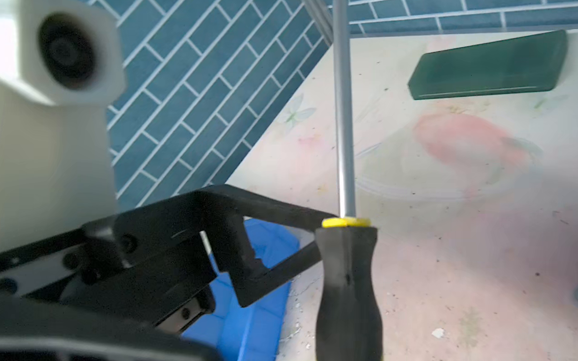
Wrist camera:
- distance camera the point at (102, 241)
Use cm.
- Roughly 12.4 cm.
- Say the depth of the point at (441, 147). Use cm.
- Roughly 40.3 cm.
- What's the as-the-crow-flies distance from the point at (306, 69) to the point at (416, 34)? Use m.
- Roughly 0.300 m.
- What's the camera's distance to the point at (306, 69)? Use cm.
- Roughly 84.9 cm.
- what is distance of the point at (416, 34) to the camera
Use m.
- Roughly 0.635 m.
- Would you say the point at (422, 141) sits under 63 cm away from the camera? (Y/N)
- Y.
